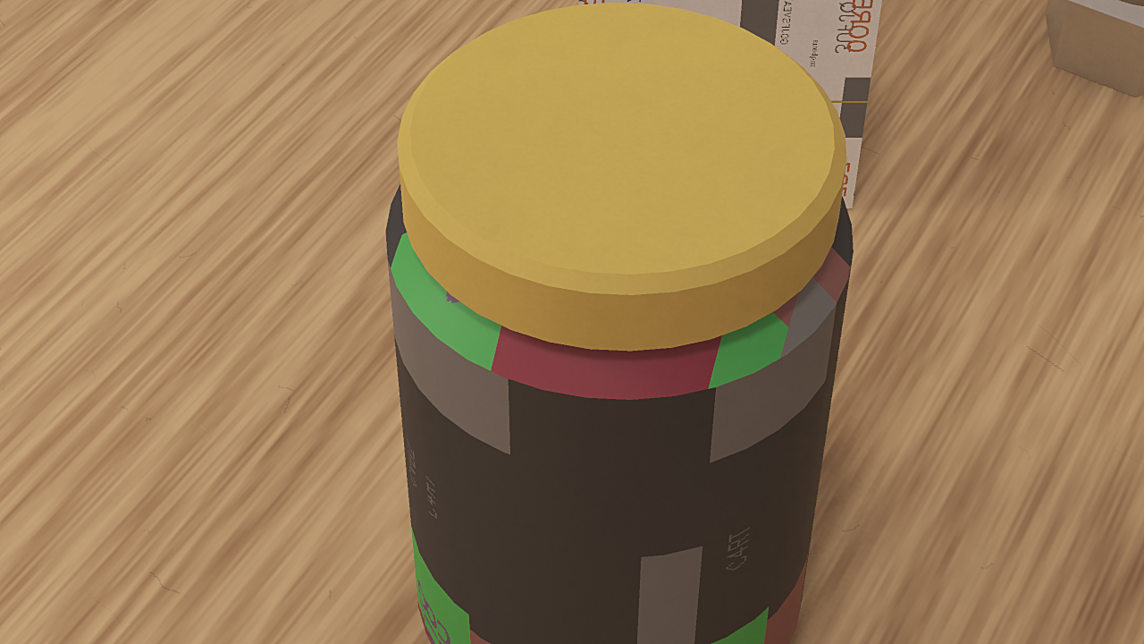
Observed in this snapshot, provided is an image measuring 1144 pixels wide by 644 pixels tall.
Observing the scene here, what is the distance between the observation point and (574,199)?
272 mm

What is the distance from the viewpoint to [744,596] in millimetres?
316

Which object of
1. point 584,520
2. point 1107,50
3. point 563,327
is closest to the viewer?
point 563,327

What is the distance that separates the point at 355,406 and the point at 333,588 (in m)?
0.047

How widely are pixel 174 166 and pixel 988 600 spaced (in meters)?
0.215

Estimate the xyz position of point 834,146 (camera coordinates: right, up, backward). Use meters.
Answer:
(0.039, 0.026, -0.280)

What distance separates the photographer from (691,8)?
0.403 m

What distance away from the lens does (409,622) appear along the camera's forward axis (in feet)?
1.182

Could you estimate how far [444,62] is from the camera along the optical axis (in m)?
0.294

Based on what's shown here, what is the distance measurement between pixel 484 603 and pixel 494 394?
0.054 m

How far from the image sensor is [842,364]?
1.339 ft

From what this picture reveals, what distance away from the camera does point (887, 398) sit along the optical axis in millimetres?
401

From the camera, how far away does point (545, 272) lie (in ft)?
0.861

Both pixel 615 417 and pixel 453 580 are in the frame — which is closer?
pixel 615 417

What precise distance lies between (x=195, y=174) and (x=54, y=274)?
43mm

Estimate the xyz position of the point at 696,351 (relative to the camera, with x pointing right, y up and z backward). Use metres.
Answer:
(0.018, -0.004, -0.273)

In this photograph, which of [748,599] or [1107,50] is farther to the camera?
[1107,50]

